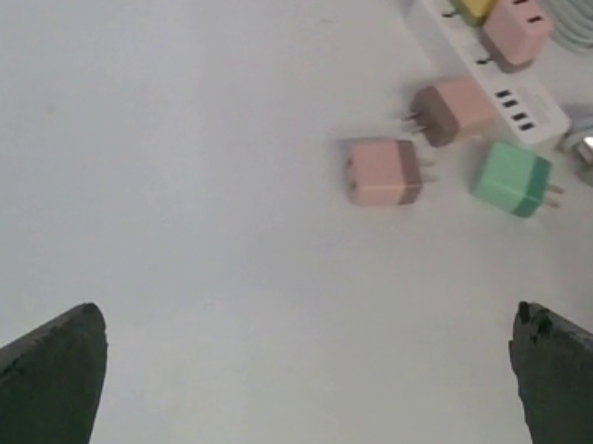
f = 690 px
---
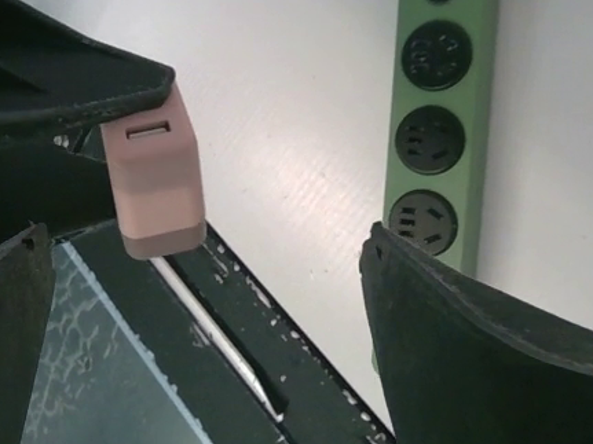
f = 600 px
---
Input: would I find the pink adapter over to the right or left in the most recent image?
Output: left
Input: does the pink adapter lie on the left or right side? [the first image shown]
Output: right
